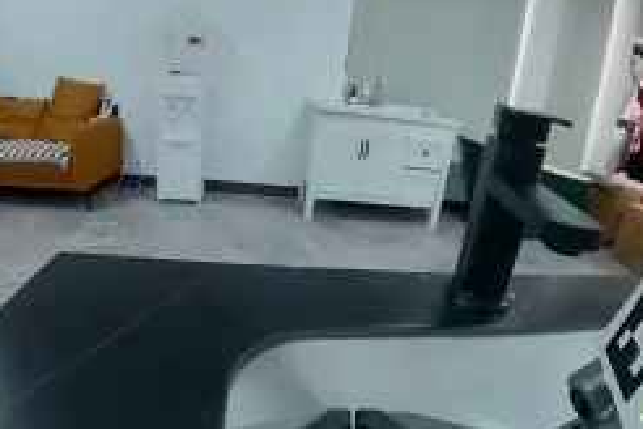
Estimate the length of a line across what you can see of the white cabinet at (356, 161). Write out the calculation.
Real size ≈ 100.7 cm
Edge pixels: (304, 157), (450, 169)
Apparent size = √((450 - 304)² + (169 - 157)²) = 146 px
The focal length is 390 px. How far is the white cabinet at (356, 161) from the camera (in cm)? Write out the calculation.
Distance from the camera = focal length · real size / apparent size = 390 · 100.7 / 146 = 269.0 cm
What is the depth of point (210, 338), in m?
0.255
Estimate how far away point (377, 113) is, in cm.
242.2
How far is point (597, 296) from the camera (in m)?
0.393
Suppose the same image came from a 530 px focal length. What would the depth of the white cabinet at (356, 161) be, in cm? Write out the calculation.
Distance from the camera = focal length · real size / apparent size = 530 · 100.7 / 146 = 365.6 cm
